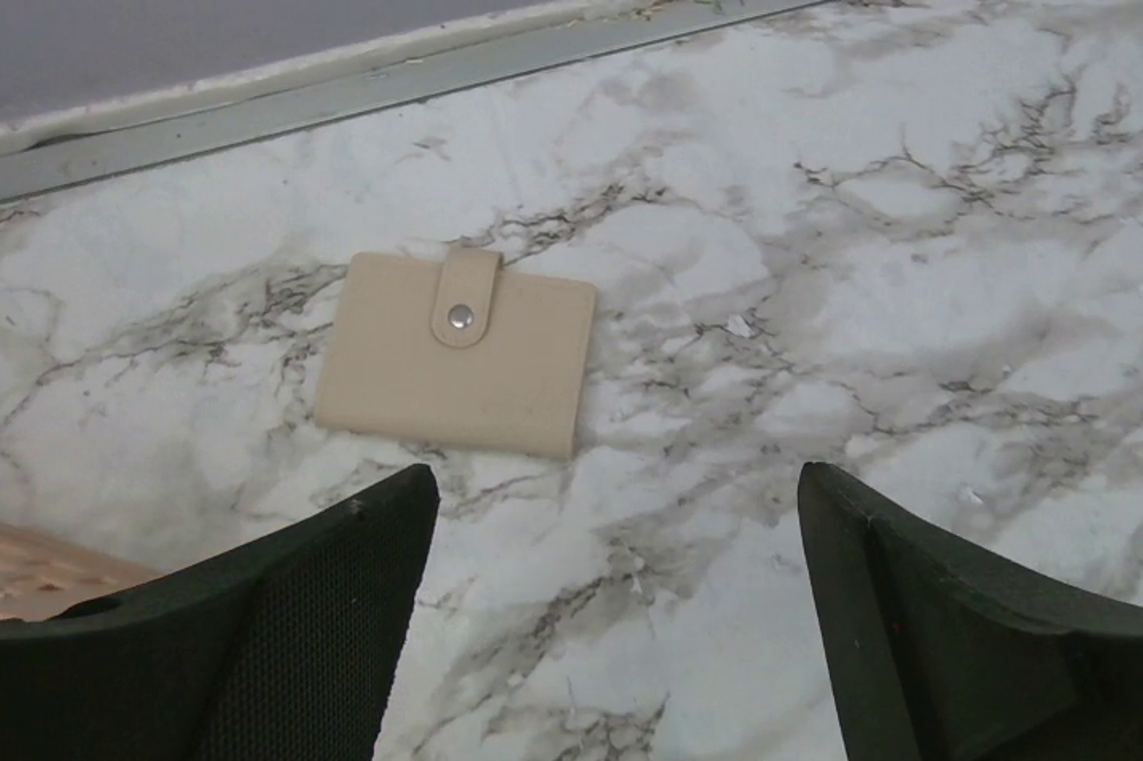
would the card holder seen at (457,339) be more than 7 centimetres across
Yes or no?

yes

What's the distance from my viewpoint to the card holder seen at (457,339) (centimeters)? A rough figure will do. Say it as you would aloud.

twenty-eight centimetres

